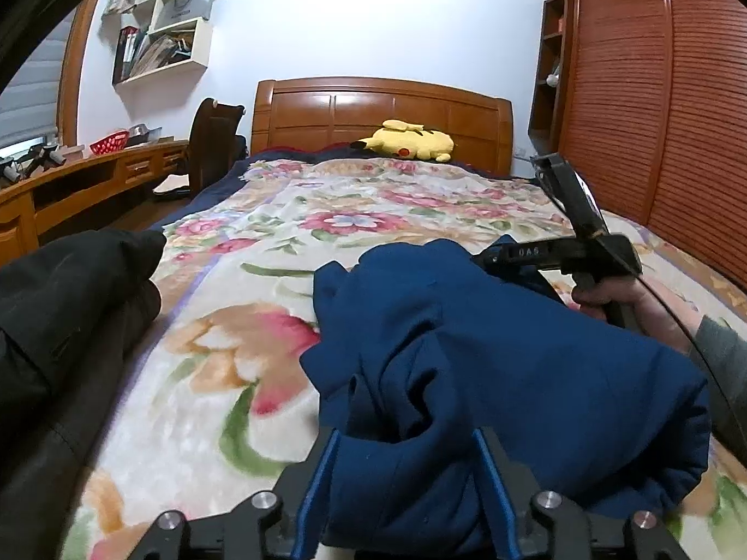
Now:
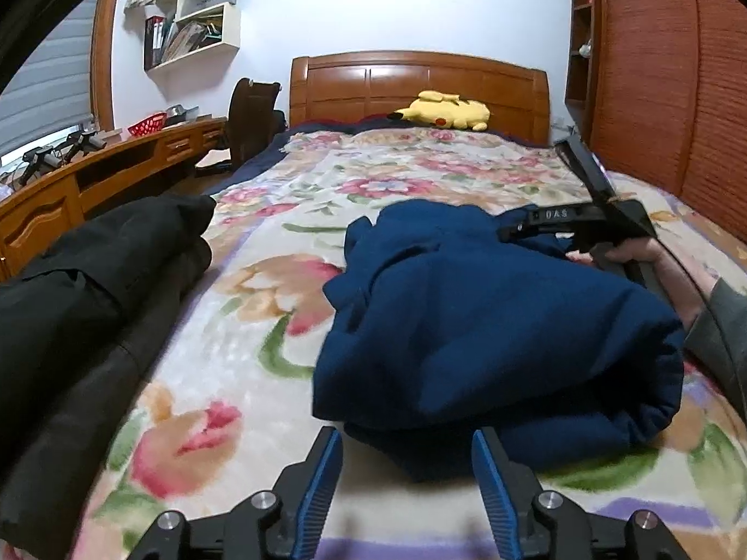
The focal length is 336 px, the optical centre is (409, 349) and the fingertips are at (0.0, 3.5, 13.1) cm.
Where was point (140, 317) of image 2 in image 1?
[74, 390]
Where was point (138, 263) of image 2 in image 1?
[69, 321]
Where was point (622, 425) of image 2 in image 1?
[652, 496]
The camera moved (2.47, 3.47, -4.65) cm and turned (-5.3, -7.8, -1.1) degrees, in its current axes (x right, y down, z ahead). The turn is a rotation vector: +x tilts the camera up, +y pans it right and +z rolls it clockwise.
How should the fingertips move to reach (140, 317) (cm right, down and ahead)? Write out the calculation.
Same point in image 1: (74, 390)
Lens distortion: too large to triangulate
Estimated depth ~ 20.5 cm
Right of the camera ~ -21.7 cm
Down from the camera ~ -2.6 cm
Offset = (right, down, depth) - fingertips = (-21.7, -2.6, 20.5) - (0.0, 3.5, 13.1) = (-21.7, -6.1, 7.4) cm
Would the fingertips close on that exact spot? no
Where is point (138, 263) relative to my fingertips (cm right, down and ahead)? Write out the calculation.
Same point in image 1: (69, 321)
Lens distortion: too large to triangulate
Estimated depth ~ 19.8 cm
Right of the camera ~ -21.8 cm
Down from the camera ~ -7.0 cm
Offset = (right, down, depth) - fingertips = (-21.8, -7.0, 19.8) - (0.0, 3.5, 13.1) = (-21.8, -10.5, 6.7) cm
Would the fingertips close on that exact spot? no
